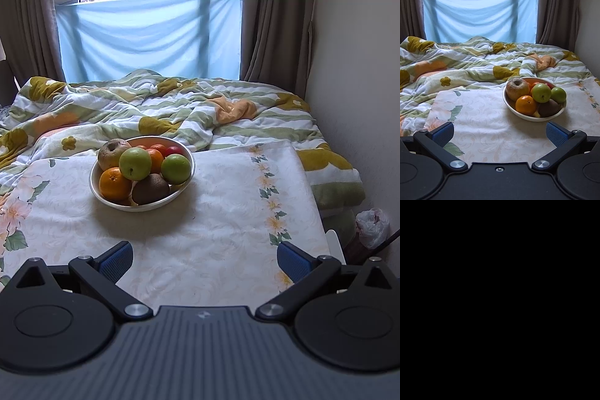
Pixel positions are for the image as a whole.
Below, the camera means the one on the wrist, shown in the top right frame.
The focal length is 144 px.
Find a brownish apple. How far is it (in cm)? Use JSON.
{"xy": [517, 88], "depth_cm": 40.5}
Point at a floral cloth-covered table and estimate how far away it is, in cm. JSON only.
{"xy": [484, 110], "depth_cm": 42.3}
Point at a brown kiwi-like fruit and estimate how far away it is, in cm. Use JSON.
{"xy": [550, 111], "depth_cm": 37.2}
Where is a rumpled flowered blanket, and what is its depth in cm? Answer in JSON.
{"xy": [442, 75], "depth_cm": 82.7}
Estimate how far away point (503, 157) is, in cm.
30.2
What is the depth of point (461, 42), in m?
1.566
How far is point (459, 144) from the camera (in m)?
0.325
